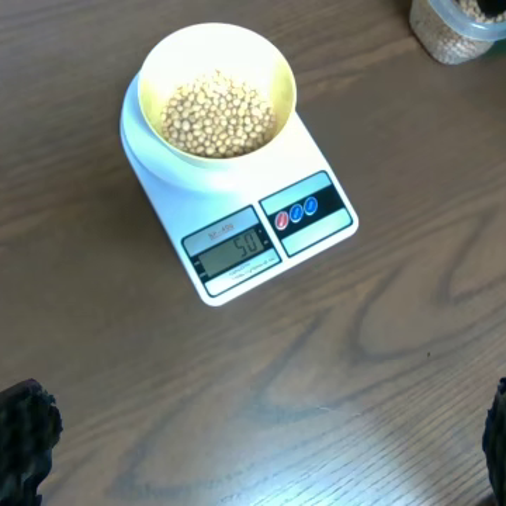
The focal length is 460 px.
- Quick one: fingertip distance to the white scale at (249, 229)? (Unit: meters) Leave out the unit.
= 0.292
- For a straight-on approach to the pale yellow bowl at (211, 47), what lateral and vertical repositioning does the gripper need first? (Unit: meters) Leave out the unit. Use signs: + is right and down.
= [-0.053, -0.060]
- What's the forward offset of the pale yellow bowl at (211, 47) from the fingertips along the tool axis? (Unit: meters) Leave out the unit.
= 0.333
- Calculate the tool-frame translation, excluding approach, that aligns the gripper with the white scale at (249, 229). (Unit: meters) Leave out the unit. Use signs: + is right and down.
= [-0.023, 0.078]
